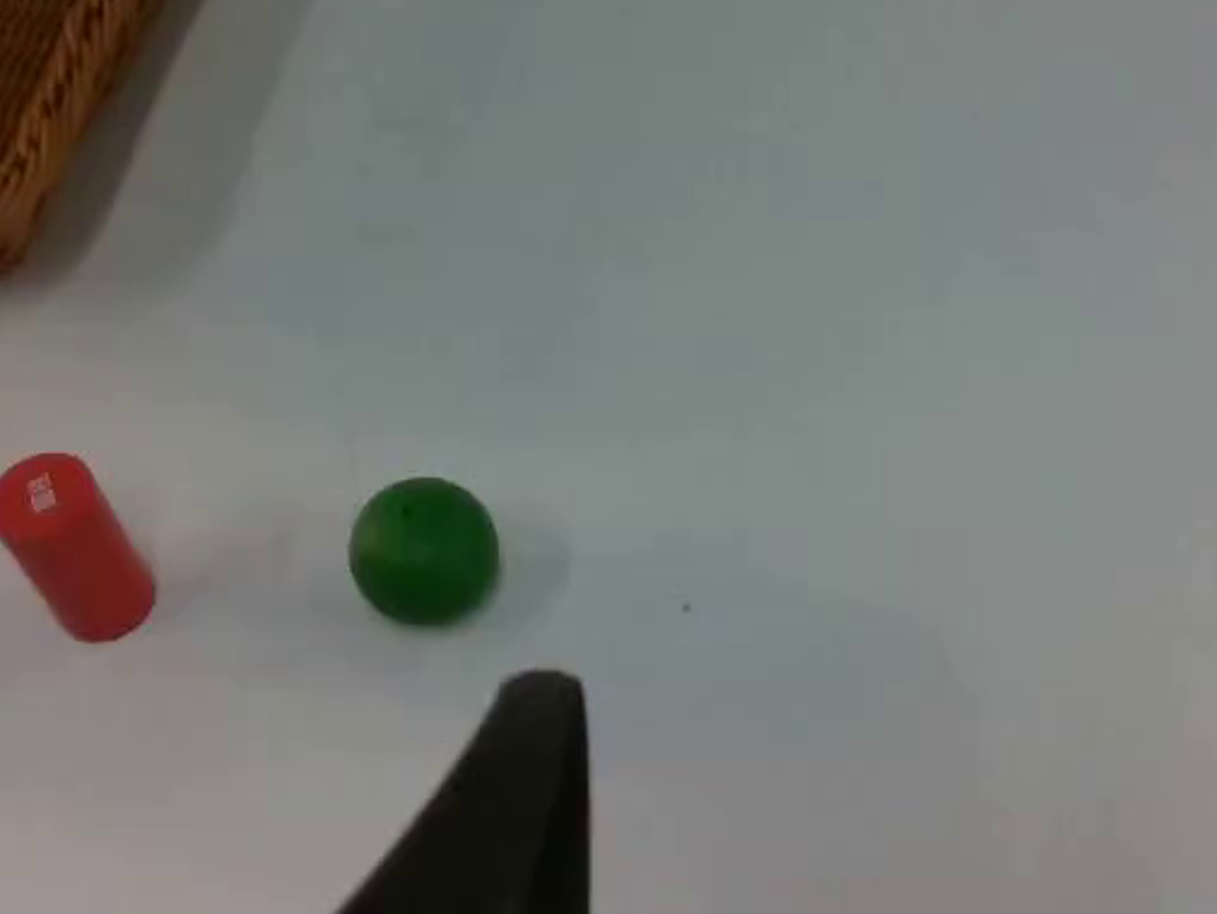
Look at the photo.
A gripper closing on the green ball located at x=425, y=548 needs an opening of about 0.04 m.
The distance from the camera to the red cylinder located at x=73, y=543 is 0.40 m.
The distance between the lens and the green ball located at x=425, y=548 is 0.42 m.
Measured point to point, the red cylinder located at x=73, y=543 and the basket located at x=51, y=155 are 0.18 m apart.
